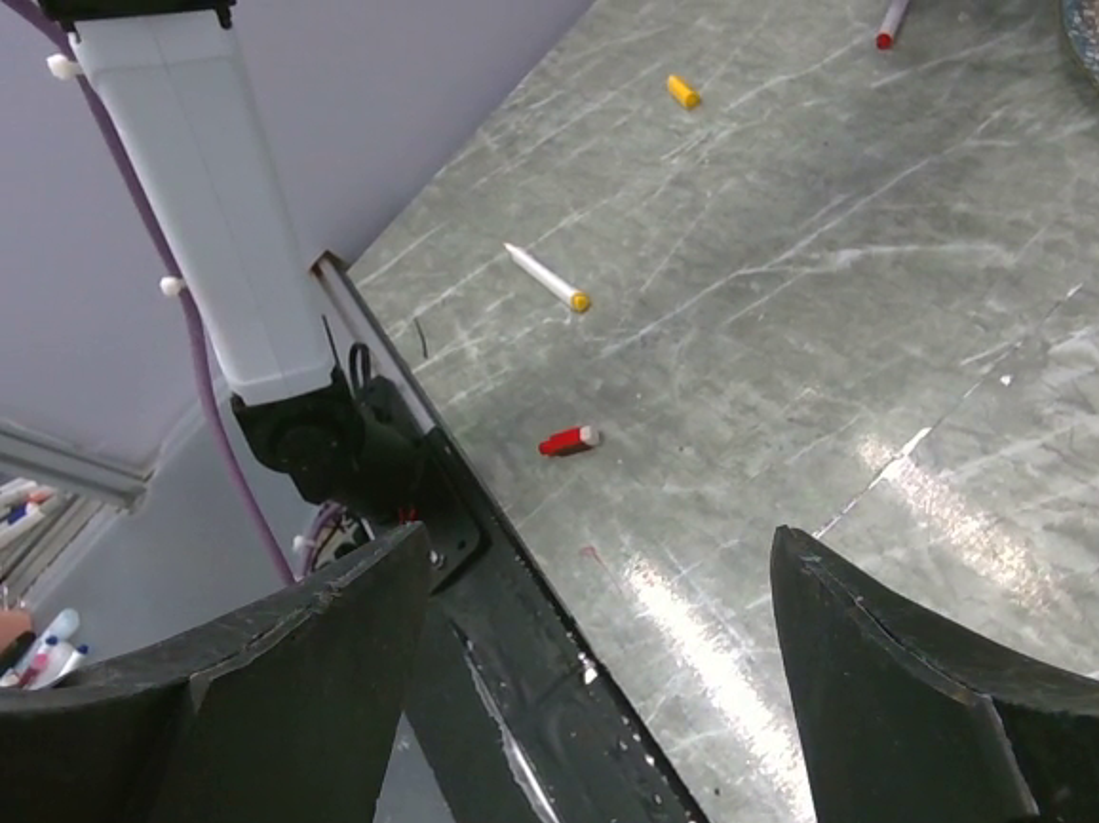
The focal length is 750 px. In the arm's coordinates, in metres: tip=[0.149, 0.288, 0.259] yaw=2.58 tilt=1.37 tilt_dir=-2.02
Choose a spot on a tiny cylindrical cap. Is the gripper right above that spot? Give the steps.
Tiny cylindrical cap: pixel (567, 441)
Spot straight below the gripper: (881, 701)
Offset right in the image ≈ -0.166 m
Offset up in the image ≈ 0.166 m
Image right, in the arm's axes = (cos(yaw), sin(yaw)) = (cos(2.58), sin(2.58)) = (-0.846, 0.533)
Image up, in the arm's axes = (-sin(yaw), cos(yaw)) = (-0.533, -0.846)
Move = offset right × image right + offset up × image up = -0.166 × (-0.846, 0.533) + 0.166 × (-0.533, -0.846) = (0.052, -0.229) m
Goal = tip + move = (0.149, 0.288) + (0.052, -0.229) = (0.201, 0.059) m
Length of the move = √(0.052² + (-0.229)²) = 0.235 m
Lined up (within 0.02 m)? 0.235 ≥ 0.02, so no
